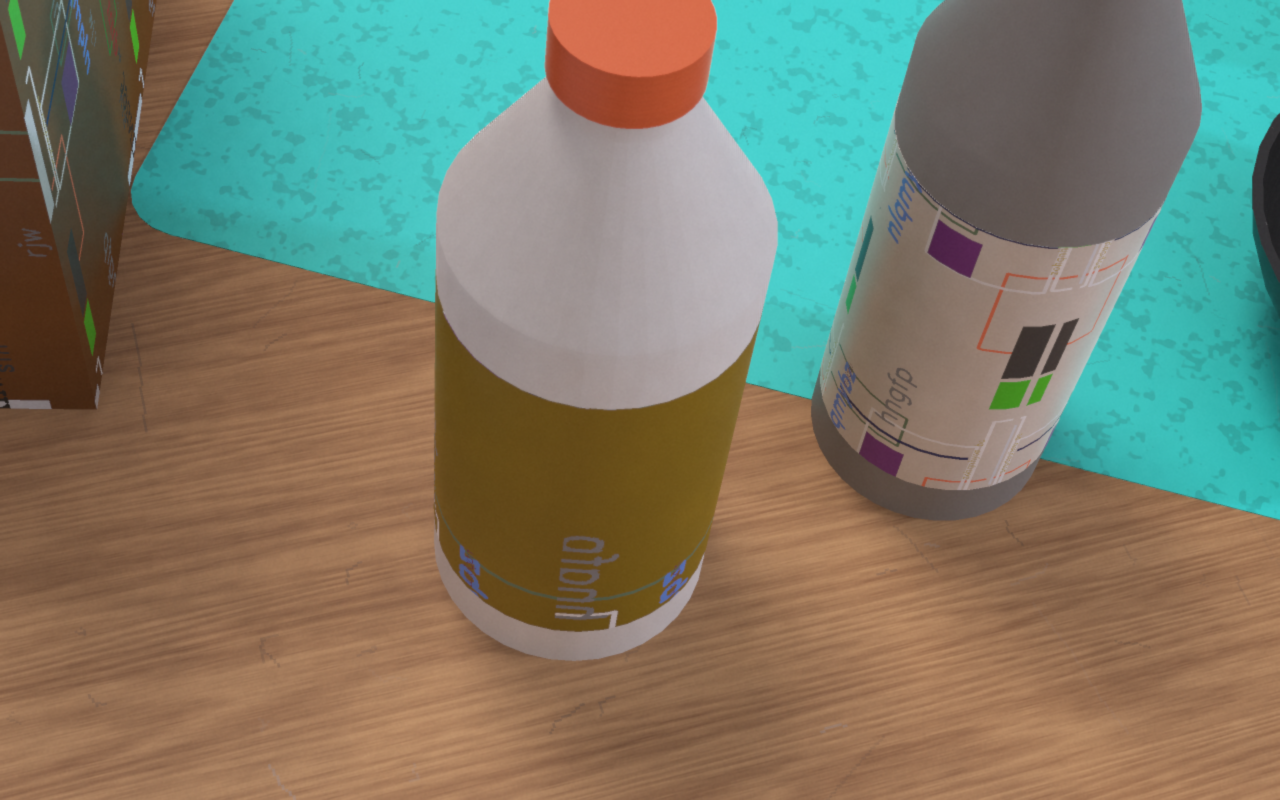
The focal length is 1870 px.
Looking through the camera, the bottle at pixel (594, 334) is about 354mm away.
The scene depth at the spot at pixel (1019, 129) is 381mm.
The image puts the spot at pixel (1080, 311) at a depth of 423mm.
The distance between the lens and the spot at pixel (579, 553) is 415mm.
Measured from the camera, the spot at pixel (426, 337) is 510mm away.
